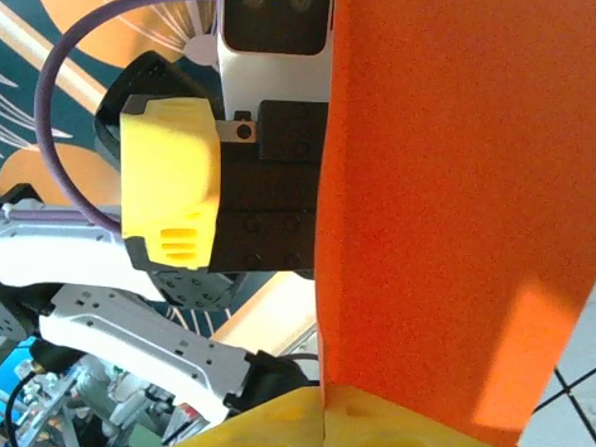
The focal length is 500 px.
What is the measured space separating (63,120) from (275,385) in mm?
526

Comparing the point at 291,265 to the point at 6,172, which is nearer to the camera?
the point at 291,265

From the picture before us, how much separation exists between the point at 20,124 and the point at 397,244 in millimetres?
780

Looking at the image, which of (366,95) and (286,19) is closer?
(366,95)

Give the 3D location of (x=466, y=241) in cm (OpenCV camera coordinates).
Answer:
(4.3, 0.5, 12.7)

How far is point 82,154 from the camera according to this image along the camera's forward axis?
0.764 m

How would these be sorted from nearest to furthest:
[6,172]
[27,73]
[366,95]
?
1. [366,95]
2. [27,73]
3. [6,172]

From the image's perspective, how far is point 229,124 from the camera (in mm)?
203

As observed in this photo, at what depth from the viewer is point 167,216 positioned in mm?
132

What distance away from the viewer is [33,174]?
78.9 cm

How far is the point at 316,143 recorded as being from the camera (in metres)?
0.199

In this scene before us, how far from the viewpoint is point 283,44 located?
0.193m

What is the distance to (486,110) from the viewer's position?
0.120 metres

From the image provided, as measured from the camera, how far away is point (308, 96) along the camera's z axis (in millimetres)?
206

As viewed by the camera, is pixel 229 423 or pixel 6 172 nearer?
pixel 229 423

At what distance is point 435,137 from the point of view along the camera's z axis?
12.2 cm

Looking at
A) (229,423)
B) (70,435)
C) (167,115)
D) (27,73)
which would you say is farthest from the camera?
(70,435)

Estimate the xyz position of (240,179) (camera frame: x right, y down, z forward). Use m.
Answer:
(-0.022, -0.017, 0.196)

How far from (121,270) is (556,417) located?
33.6 centimetres

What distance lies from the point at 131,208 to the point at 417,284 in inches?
3.10

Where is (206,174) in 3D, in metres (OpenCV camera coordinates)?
(-0.023, -0.012, 0.126)
